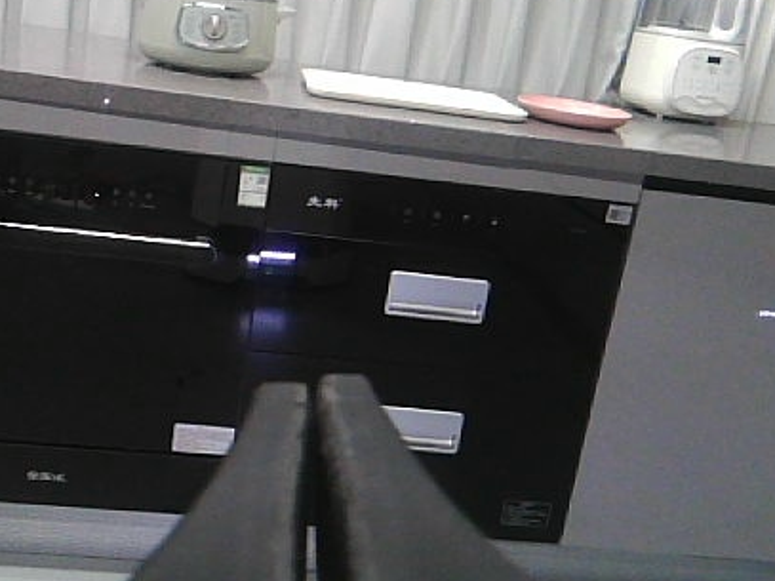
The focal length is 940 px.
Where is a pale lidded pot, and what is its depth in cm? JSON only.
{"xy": [210, 25], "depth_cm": 154.8}
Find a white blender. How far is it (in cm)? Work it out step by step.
Position in the image: (690, 29)
Edge pixels: (637, 20), (747, 36)
Apparent span = sqrt((747 - 637)^2 + (36 - 20)^2) = 111 px
Real span ≈ 22.1 cm
Distance = focal length * real span / apparent span = 940 * 22.1 / 111 = 187.2 cm
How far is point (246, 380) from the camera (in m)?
1.527
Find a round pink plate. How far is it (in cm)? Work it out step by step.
Position in the image: (576, 109)
Edge pixels: (523, 105), (626, 121)
Apparent span = sqrt((626 - 523)^2 + (121 - 105)^2) = 104 px
Real span ≈ 17.3 cm
Distance = focal length * real span / apparent span = 940 * 17.3 / 104 = 156.4 cm
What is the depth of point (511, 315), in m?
1.542
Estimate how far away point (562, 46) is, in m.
2.071
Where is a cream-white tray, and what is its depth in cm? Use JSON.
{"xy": [414, 96], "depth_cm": 168.4}
